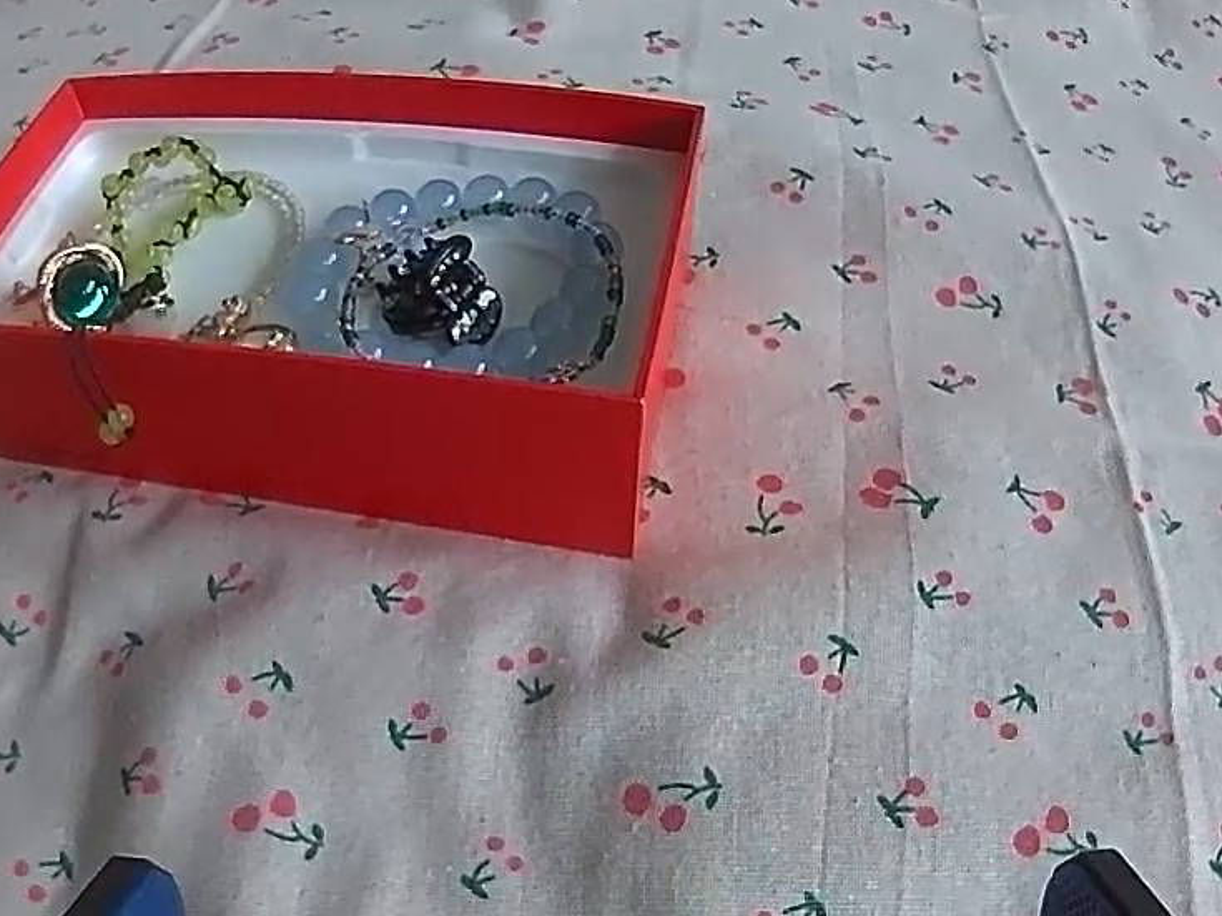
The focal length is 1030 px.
From the red box located at x=376, y=439 to the small dark charm located at x=431, y=296 it is 32 mm.
The small dark charm located at x=431, y=296 is roughly 24 mm across.
From the viewpoint of this photo, the small dark charm located at x=431, y=296 is 205 mm away.
